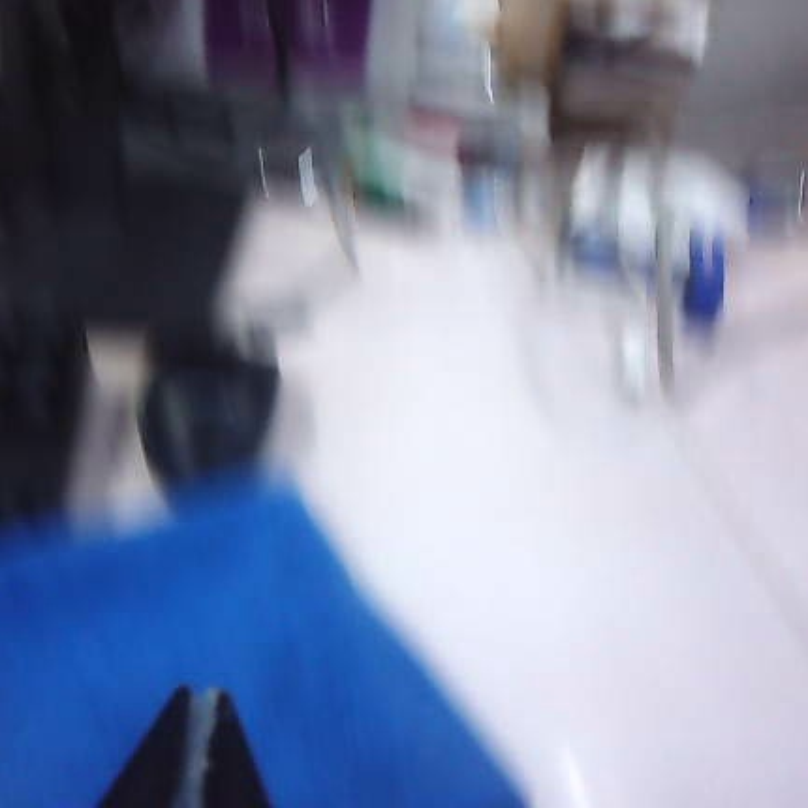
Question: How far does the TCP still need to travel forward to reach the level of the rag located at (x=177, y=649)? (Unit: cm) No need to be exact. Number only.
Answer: 13

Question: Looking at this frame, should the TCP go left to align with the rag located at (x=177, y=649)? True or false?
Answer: true

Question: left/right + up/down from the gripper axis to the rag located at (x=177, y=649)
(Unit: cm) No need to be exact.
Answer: left by 3; down by 14

